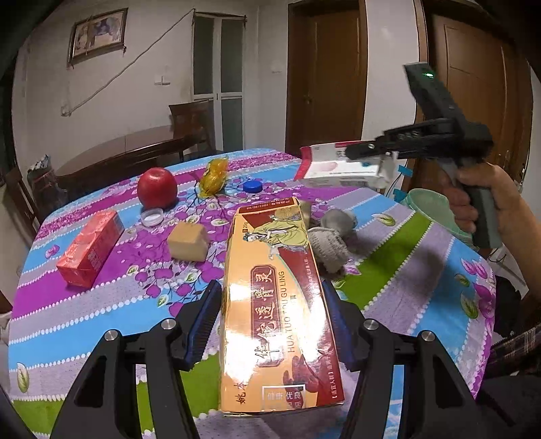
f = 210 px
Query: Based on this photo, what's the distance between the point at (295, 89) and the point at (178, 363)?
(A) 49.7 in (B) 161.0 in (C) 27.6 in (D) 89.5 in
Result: D
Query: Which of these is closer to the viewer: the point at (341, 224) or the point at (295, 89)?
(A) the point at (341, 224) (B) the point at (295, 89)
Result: A
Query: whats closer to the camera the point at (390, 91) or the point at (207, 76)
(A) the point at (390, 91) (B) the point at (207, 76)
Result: A
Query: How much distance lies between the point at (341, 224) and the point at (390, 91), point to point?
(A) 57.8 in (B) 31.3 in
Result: A
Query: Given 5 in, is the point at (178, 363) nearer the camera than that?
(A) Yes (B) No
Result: A
